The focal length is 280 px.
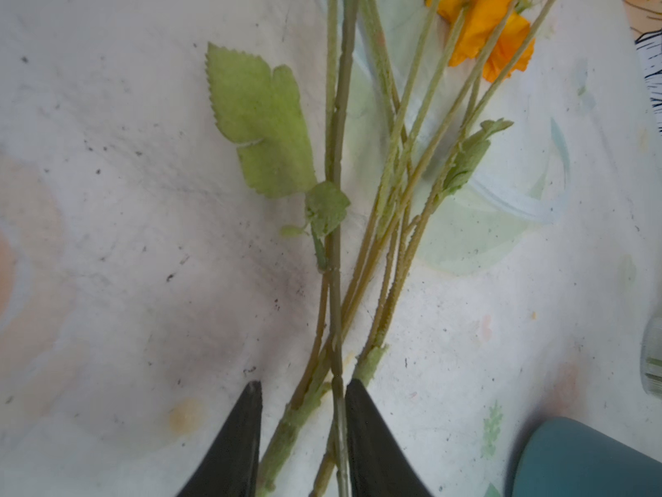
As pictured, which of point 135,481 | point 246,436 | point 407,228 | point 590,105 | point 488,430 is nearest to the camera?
point 246,436

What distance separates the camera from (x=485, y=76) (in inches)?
6.94

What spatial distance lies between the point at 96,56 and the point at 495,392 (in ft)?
0.881

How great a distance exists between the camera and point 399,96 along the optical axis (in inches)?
5.71

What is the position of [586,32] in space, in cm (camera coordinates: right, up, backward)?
(22.2, 17.7, -26.0)

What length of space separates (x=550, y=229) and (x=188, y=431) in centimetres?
27.2

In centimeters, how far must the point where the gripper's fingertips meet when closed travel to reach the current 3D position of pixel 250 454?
3.2

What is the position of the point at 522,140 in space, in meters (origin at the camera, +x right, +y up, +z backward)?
(0.135, 0.072, -0.211)

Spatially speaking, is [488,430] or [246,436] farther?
[488,430]

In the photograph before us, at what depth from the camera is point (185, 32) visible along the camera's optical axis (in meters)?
0.092

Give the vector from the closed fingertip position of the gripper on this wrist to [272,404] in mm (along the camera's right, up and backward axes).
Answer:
(-15, -13, -21)

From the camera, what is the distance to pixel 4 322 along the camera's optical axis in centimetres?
7.1

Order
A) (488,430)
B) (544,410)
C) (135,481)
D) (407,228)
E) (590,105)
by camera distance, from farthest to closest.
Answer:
(590,105)
(544,410)
(488,430)
(407,228)
(135,481)

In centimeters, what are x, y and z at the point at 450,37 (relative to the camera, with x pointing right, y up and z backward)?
(6.6, 11.1, -16.0)

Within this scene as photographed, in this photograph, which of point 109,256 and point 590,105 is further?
point 590,105

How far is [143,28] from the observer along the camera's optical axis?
0.280 feet

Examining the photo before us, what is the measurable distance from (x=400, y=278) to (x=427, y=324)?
0.124 ft

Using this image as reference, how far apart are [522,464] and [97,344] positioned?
0.874 feet

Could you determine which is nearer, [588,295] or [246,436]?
[246,436]

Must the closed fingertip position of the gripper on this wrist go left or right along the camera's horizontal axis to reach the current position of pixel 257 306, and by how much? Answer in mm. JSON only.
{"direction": "left", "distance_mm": 20}

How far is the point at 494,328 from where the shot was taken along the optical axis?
0.201 metres

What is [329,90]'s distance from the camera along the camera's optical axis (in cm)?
12.4

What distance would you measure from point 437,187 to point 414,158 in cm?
1.9

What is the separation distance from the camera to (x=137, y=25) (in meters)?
0.084

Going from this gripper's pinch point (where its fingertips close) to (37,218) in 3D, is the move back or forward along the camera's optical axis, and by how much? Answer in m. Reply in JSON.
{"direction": "back", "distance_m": 0.021}

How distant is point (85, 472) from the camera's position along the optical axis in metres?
0.084

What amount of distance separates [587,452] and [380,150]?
0.229 m
